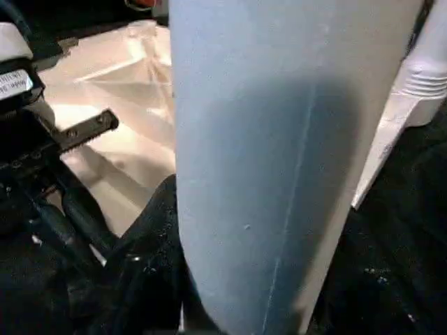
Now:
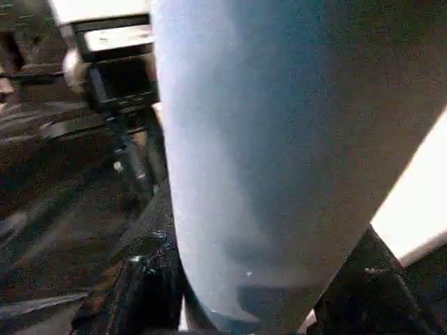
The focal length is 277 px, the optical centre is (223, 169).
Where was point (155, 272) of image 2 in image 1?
on the gripper
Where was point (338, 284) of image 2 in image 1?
on the gripper
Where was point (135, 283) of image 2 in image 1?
on the gripper
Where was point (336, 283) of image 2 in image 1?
on the gripper
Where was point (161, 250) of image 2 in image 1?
on the gripper
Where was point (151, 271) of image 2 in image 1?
on the gripper
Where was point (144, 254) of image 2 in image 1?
on the gripper
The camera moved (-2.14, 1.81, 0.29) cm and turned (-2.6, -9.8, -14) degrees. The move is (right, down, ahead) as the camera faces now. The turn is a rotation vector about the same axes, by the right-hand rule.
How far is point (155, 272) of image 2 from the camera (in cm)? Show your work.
Match in image 1: it moves with the camera, so can't triangulate
Depth ≈ 6.7 cm
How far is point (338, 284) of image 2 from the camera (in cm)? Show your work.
Match in image 1: it moves with the camera, so can't triangulate
Depth ≈ 7.2 cm
